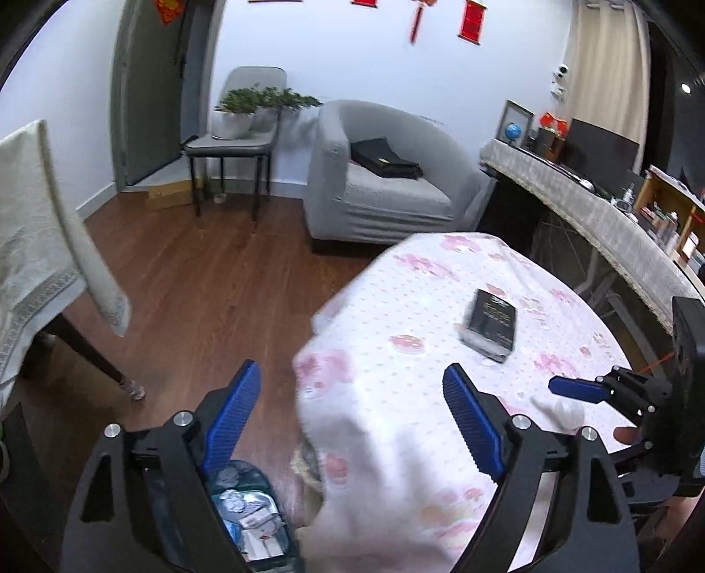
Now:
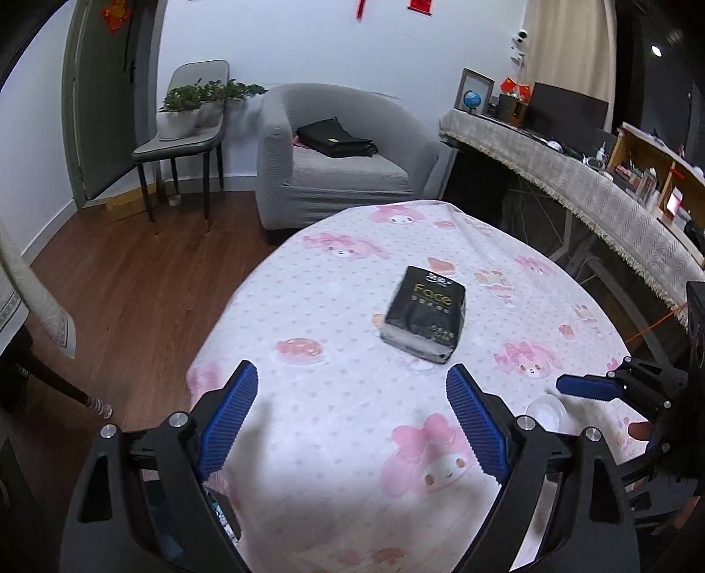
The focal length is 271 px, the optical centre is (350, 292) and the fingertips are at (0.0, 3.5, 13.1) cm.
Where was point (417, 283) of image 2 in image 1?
[486, 303]
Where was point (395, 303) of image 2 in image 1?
[473, 315]
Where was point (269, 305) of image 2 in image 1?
[379, 308]
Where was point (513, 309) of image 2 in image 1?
[547, 330]
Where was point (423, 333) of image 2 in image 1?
[493, 339]
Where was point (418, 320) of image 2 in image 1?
[489, 329]
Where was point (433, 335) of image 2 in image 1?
[499, 340]
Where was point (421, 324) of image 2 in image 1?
[492, 332]
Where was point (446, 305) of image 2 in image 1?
[506, 321]
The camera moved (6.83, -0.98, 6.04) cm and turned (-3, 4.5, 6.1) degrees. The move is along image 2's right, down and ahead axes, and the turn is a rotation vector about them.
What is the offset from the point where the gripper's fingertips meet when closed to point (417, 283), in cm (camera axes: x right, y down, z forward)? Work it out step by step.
Match in image 1: (486, 303)
Lens distortion: too large to triangulate
Depth ≈ 20.7 cm
Right of the camera ≈ 5.3 cm
Down from the camera ≈ -0.7 cm
From the fingertips = (right, down, depth) − fingertips = (5.3, -0.7, 20.7) − (0.0, 3.5, 13.1) = (5.3, -4.2, 7.6) cm
Between the fingers? no
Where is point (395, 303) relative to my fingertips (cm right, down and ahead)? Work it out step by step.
Match in image 1: (473, 315)
Lens distortion: too large to triangulate
Depth ≈ 19.1 cm
Right of the camera = (x − centre x) × depth / focal length = (395 − 350) × 19.1 / 271 = 3.2 cm
Down from the camera = (y − centre y) × depth / focal length = (303 − 292) × 19.1 / 271 = 0.8 cm
From the fingertips = (right, down, depth) − fingertips = (3.2, 0.8, 19.1) − (0.0, 3.5, 13.1) = (3.2, -2.7, 6.0) cm
Between the fingers? no
